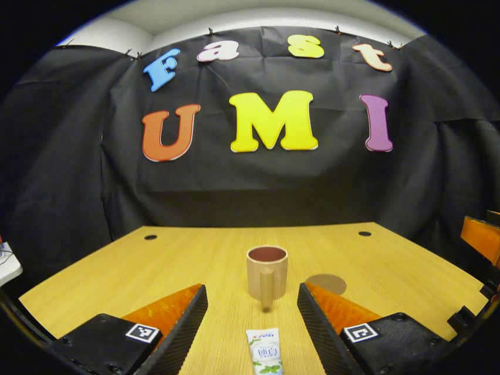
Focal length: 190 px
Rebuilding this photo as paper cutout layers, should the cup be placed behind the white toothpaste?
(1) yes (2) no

(1) yes

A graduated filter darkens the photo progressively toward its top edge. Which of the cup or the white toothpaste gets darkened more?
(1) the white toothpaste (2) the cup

(2) the cup

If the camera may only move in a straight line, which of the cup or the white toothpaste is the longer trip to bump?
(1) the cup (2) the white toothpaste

(1) the cup

